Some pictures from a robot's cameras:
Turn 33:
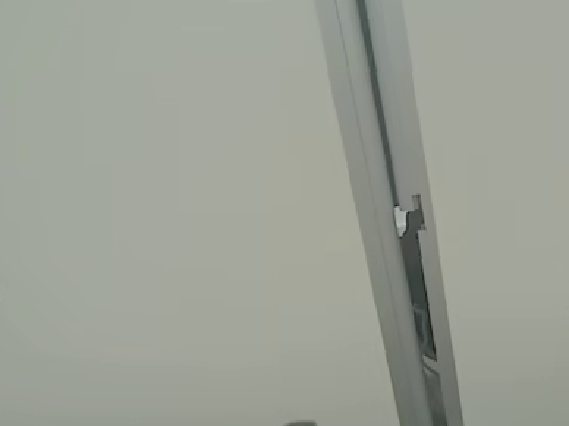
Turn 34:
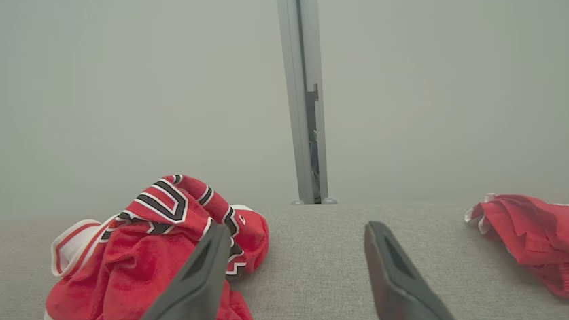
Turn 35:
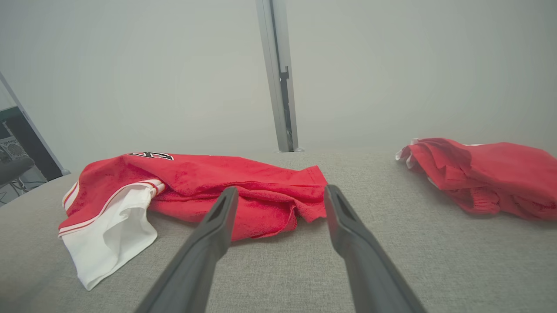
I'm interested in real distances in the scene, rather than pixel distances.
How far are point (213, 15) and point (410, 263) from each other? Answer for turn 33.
Around 28.2 centimetres
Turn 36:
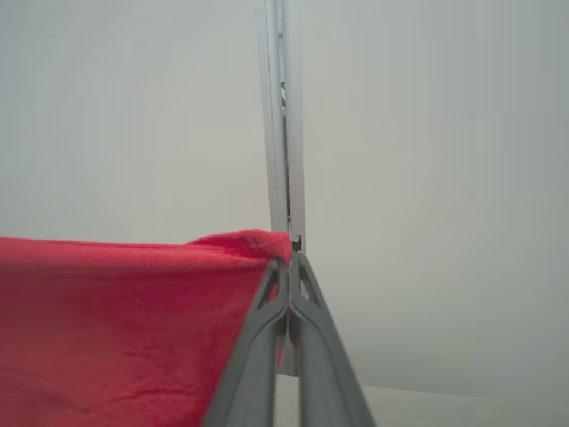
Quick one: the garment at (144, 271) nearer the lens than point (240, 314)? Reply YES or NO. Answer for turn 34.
YES
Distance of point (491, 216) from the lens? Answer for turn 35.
Around 21.5 centimetres
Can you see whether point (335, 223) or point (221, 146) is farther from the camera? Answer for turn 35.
Point (221, 146)
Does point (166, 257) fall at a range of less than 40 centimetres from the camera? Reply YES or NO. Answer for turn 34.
YES
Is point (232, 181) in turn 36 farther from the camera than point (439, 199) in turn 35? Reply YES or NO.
YES
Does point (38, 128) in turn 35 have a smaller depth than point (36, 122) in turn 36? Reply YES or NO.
NO
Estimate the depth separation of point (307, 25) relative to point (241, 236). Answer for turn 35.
Around 34.3 centimetres
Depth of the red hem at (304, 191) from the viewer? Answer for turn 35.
Around 25.5 centimetres
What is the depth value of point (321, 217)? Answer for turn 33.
Around 73.0 centimetres
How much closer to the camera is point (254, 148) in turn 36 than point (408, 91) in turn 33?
9.5 centimetres
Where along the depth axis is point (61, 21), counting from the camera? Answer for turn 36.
Around 63.6 centimetres
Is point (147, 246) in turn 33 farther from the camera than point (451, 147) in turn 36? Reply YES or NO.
YES
